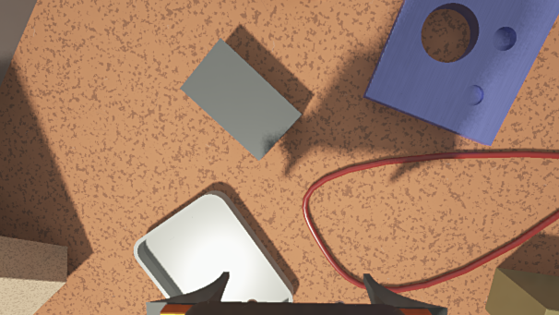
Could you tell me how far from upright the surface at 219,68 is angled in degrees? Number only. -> 90
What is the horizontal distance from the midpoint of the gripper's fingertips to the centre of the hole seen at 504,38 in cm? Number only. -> 19
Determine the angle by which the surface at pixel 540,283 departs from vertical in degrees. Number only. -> 0
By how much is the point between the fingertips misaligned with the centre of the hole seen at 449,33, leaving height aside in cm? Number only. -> 17
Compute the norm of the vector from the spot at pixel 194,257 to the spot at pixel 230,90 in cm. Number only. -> 14
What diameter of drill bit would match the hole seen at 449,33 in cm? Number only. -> 4
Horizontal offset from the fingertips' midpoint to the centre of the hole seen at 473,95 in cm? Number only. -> 15
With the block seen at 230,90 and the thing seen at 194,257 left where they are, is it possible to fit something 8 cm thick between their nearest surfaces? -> No
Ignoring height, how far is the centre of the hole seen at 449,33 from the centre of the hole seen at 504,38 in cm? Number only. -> 4
